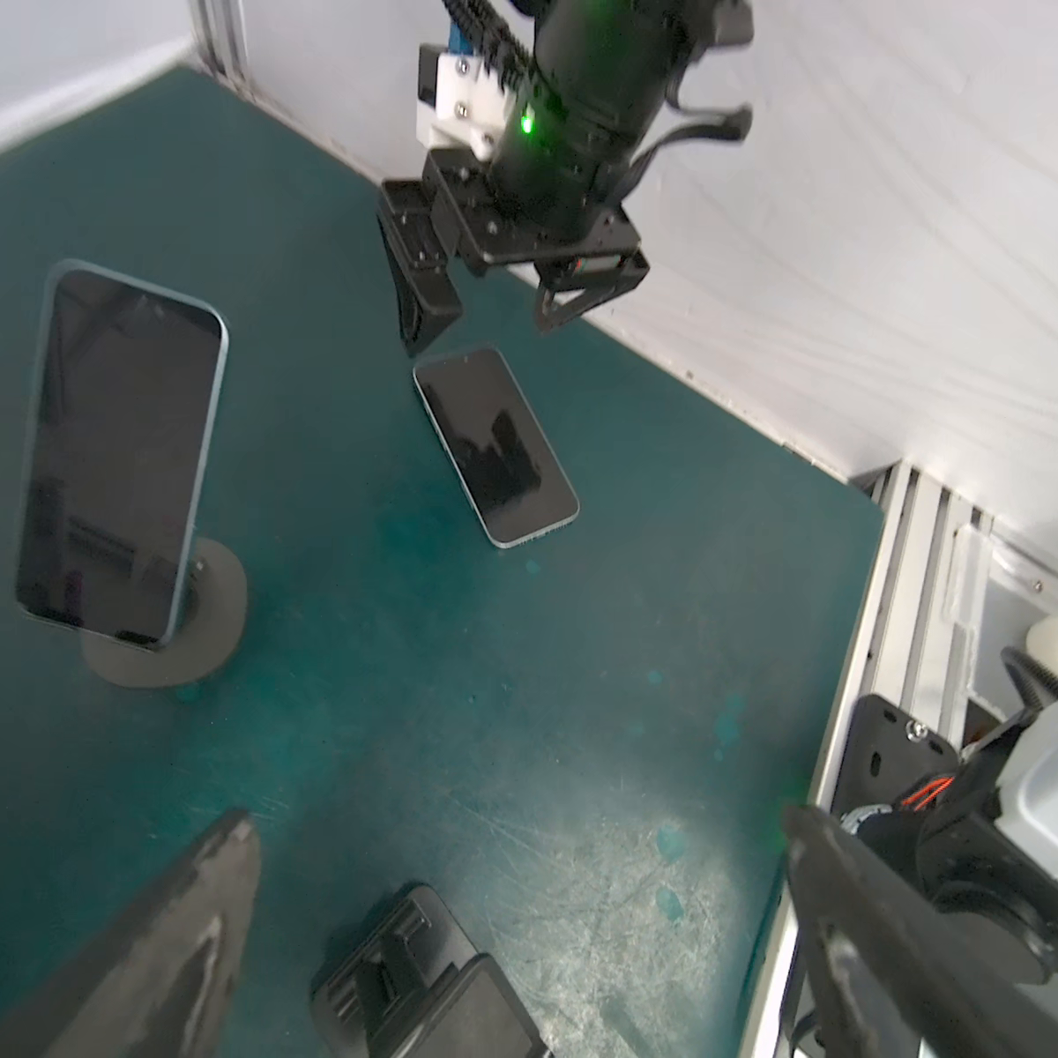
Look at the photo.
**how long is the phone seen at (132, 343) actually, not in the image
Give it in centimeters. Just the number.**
14.6

